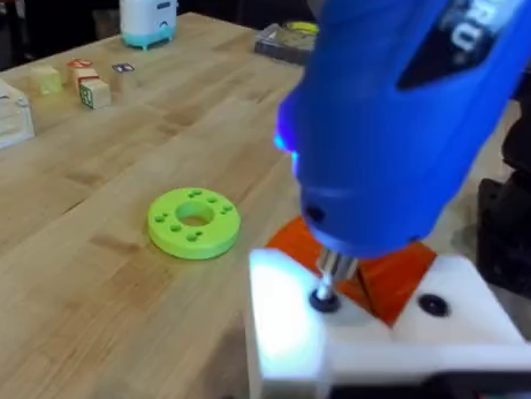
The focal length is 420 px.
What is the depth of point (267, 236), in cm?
41.8
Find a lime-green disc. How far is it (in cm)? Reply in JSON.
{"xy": [194, 219], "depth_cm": 42.3}
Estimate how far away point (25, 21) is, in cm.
255.2
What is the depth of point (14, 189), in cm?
43.0
